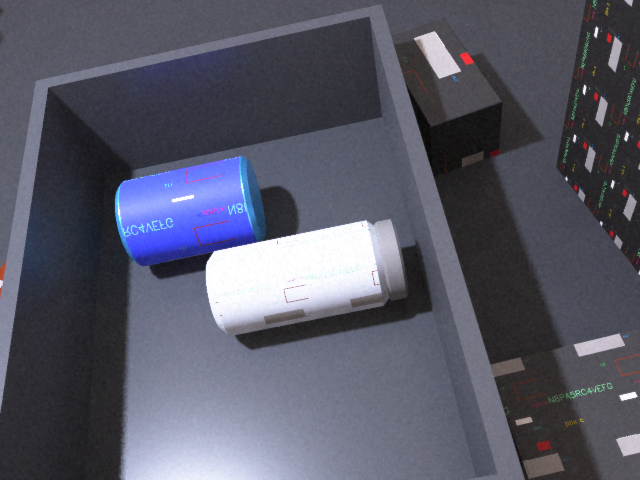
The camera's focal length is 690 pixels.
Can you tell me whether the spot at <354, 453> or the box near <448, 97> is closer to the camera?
the spot at <354, 453>
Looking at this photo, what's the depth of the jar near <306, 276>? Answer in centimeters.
around 50.0 cm
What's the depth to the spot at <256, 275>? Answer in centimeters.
around 50.3 cm
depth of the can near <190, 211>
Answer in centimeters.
around 54.7 cm
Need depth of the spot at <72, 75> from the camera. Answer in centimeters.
around 58.6 cm
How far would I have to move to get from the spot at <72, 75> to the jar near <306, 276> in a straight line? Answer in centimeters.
around 27.4 cm
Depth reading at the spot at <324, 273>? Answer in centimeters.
around 49.9 cm
